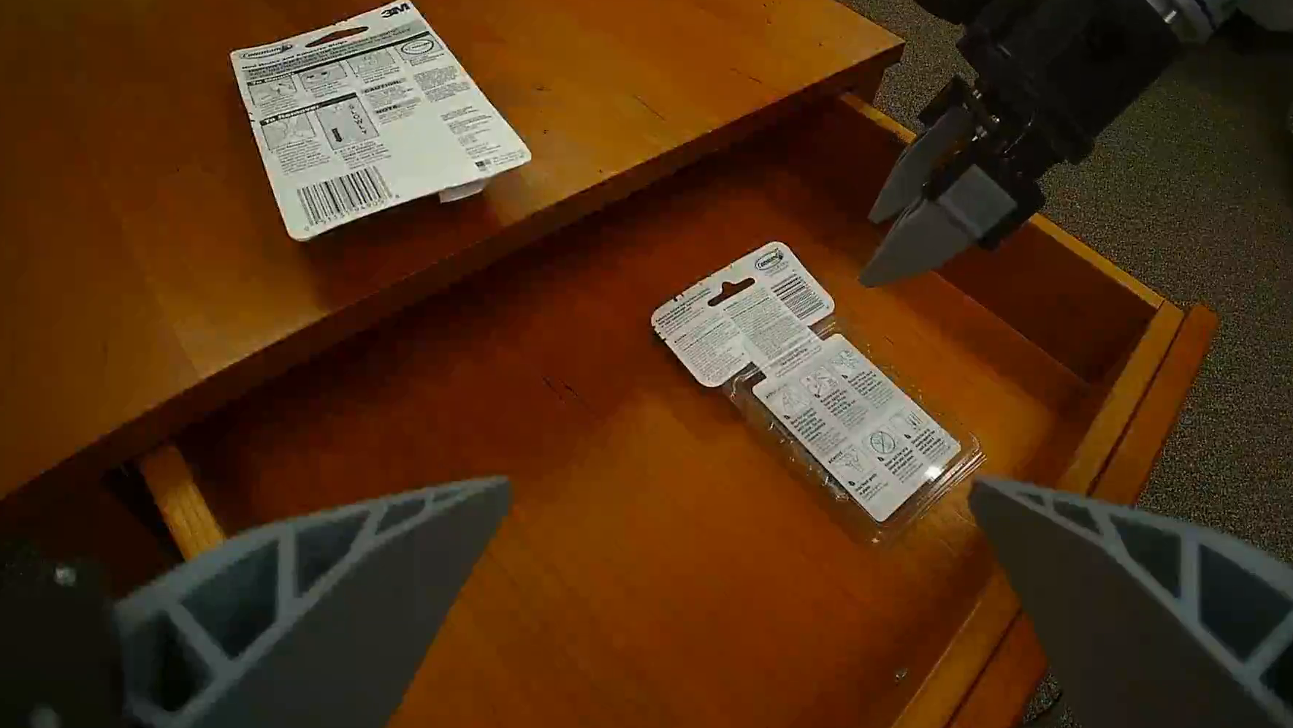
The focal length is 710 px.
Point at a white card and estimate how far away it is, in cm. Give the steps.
Position in the image: (835, 402)
Opposite edges: (799, 361), (922, 487)
Size in pixels = sqrt((922 - 799)^2 + (487 - 361)^2) = 176 px
Actual size ≈ 8.9 cm
Distance from the camera = focal length * actual size / size in pixels = 710 * 8.9 / 176 = 35.9 cm
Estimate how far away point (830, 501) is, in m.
0.361
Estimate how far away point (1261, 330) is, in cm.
135.3
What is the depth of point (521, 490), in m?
0.333
